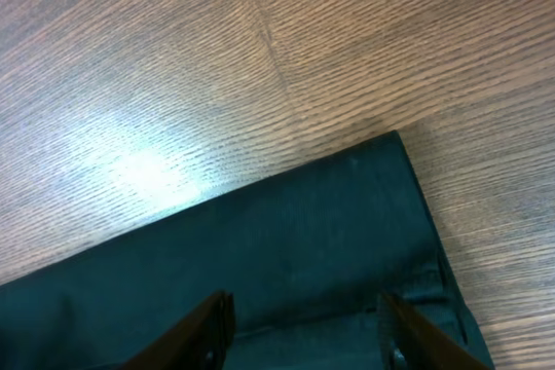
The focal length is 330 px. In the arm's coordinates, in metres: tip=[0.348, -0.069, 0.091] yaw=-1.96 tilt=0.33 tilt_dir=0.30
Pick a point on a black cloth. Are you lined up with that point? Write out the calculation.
Black cloth: pixel (319, 236)
Where the gripper would land: (342, 217)
Offset right in the picture ~ -0.013 m
Offset up in the picture ~ -0.013 m
Picture right, in the arm's axes = (cos(yaw), sin(yaw)) = (cos(-1.96), sin(-1.96)) = (-0.379, -0.925)
Picture up, in the arm's axes = (-sin(yaw), cos(yaw)) = (0.925, -0.379)
Move = offset right * picture right + offset up * picture up = -0.013 * (-0.379, -0.925) + (-0.013) * (0.925, -0.379) = (-0.007, 0.017) m
Target = tip + move = (0.348, -0.069) + (-0.007, 0.017) = (0.341, -0.052) m
Distance to move = sqrt((-0.007)**2 + 0.017**2) = 0.018 m
Lined up (within 0.02 m)? 0.018 < 0.02, so yes
